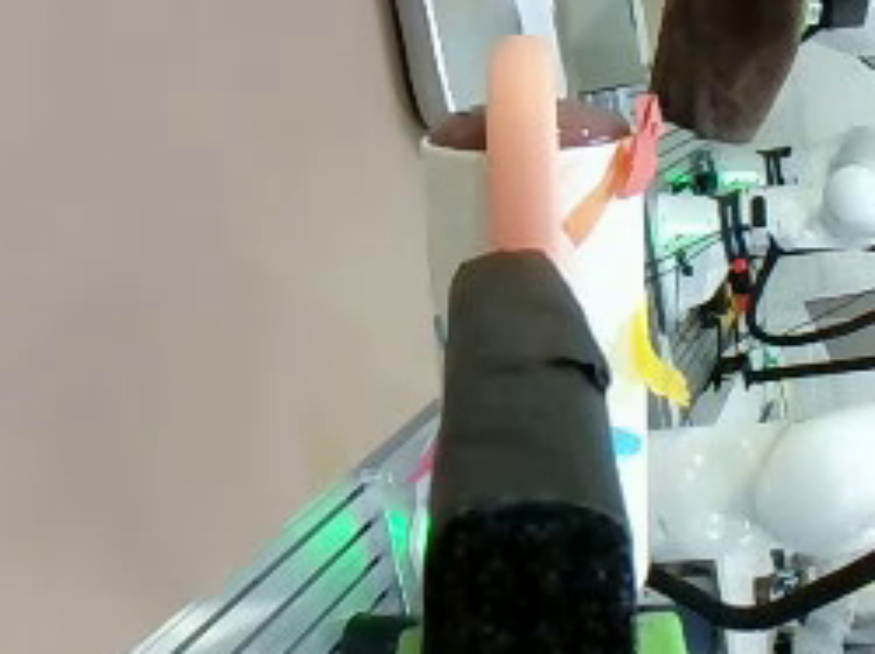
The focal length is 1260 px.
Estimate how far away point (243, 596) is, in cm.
80.2
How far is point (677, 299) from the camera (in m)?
2.249
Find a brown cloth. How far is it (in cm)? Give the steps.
Pixel: (733, 19)
Endpoints: (664, 15), (804, 29)
Apparent span = sqrt((804 - 664)^2 + (29 - 15)^2) = 141 px
Real span: about 9.4 cm
Depth = focal length * real span / apparent span = 1260 * 9.4 / 141 = 84.0 cm
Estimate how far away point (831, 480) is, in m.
0.952
